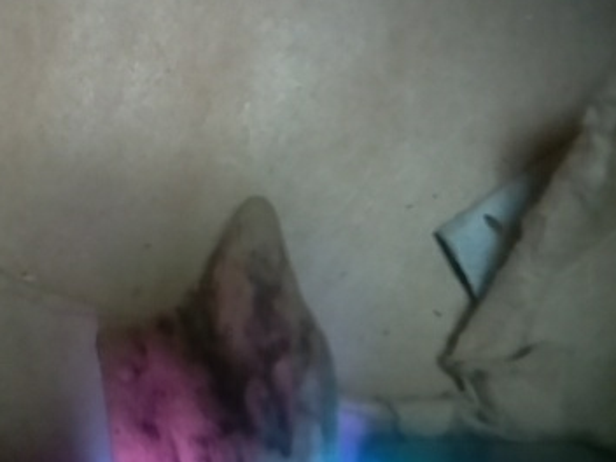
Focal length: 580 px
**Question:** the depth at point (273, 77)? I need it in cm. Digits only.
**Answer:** 5.4

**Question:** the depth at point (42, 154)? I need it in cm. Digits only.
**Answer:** 5.0

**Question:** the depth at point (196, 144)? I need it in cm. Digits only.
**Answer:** 5.3

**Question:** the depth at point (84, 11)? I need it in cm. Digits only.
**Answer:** 5.0

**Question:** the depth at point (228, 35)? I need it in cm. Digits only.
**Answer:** 5.3

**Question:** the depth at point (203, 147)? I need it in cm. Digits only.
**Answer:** 5.3

